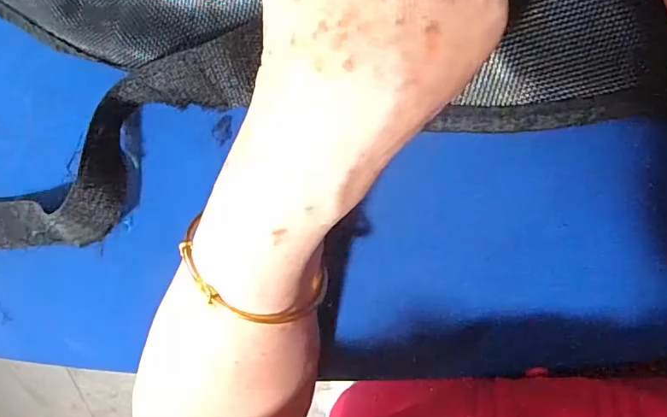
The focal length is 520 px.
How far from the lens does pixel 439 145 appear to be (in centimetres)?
23.0

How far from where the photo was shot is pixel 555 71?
19.8 centimetres

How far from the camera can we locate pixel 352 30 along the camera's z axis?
0.142 metres

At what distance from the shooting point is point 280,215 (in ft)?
0.555

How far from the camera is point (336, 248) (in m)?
0.265

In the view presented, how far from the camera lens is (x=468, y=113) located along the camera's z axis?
218mm

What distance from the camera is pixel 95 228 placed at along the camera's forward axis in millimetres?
286
